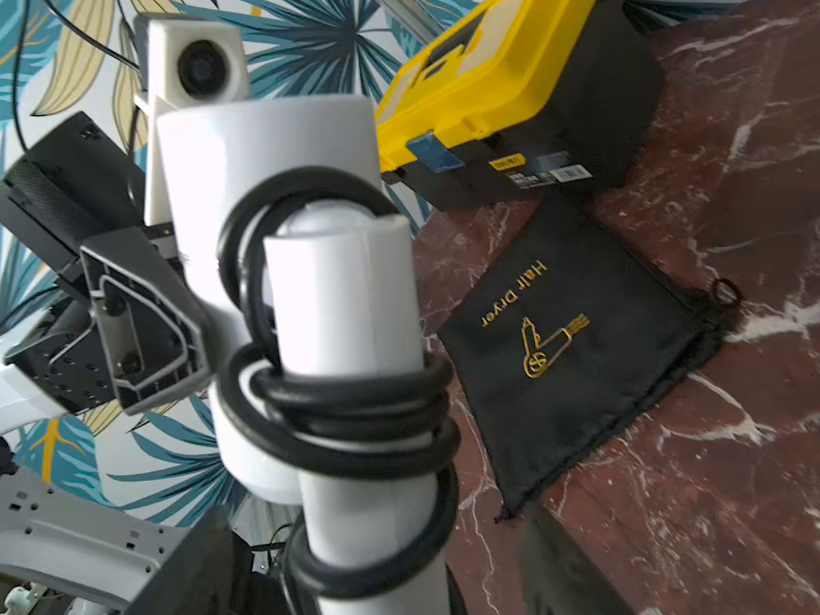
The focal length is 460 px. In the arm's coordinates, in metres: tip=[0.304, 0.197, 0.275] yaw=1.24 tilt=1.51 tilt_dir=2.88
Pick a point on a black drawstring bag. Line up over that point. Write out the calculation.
Black drawstring bag: pixel (577, 332)
Going straight down, the gripper lands at: (395, 538)
Error right in the image ≈ -0.014 m (as if seen from straight overhead; perspective puts the point's pixel right of the landing spot)
Error up in the image ≈ 0.271 m
Image right, in the arm's axes = (cos(yaw), sin(yaw)) = (cos(1.24), sin(1.24)) = (0.325, 0.946)
Image up, in the arm's axes = (-sin(yaw), cos(yaw)) = (-0.946, 0.325)
Move = error right × image right + error up × image up = -0.014 × (0.325, 0.946) + 0.271 × (-0.946, 0.325) = (-0.261, 0.075) m
Target = tip + move = (0.304, 0.197) + (-0.261, 0.075) = (0.043, 0.272) m
Length of the move = √((-0.261)² + 0.075²) = 0.272 m
Lined up to begin with (within 0.02 m)? 0.272 ≥ 0.02, so no
